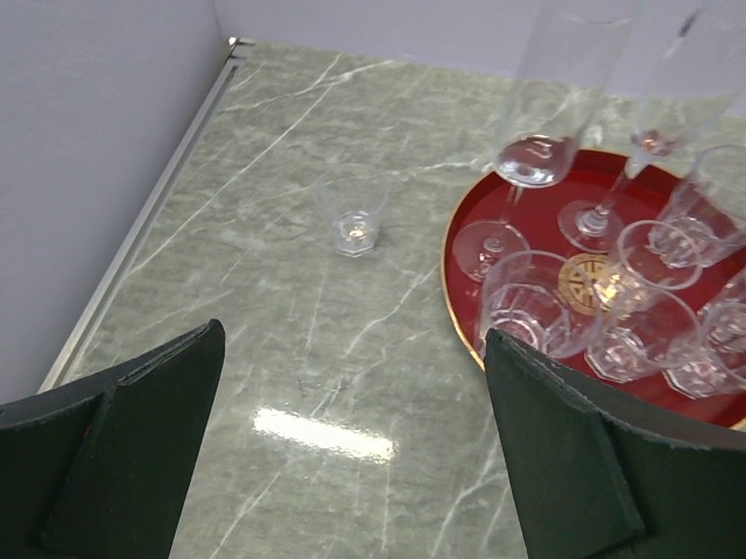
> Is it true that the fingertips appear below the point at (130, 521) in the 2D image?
no
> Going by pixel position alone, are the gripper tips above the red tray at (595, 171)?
no
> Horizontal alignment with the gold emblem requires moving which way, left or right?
right
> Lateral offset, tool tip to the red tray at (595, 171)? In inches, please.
9.5 to the right
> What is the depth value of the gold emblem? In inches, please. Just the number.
16.8
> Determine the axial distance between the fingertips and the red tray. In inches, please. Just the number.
12.7
